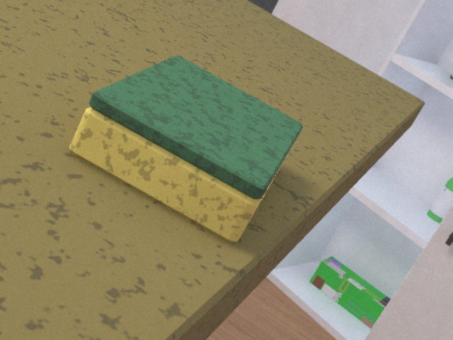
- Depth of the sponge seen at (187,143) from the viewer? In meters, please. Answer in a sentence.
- Along the camera's viewing axis, the sponge seen at (187,143) is 0.280 m out.
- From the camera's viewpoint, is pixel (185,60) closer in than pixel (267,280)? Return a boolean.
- True
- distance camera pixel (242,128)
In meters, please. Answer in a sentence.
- In camera coordinates, pixel (242,128) has a depth of 0.326 m.
